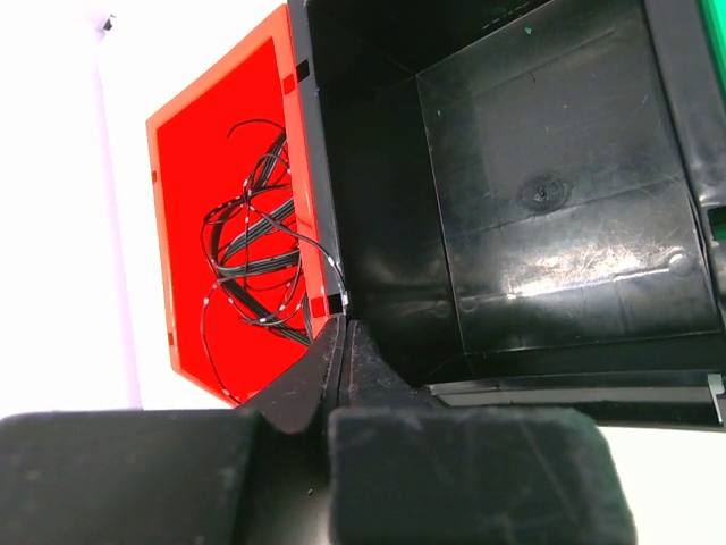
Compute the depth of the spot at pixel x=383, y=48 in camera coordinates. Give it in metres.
It's about 0.190 m away.
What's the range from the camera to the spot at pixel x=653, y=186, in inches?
It's about 6.1 in away.
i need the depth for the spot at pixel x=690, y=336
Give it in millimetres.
Its depth is about 145 mm.
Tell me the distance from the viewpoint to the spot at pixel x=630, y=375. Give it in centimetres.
I'd estimate 12.4 cm.
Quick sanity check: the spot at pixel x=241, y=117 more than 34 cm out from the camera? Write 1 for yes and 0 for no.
0
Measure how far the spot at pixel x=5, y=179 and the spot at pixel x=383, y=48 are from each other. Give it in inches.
My estimate is 15.8 in.
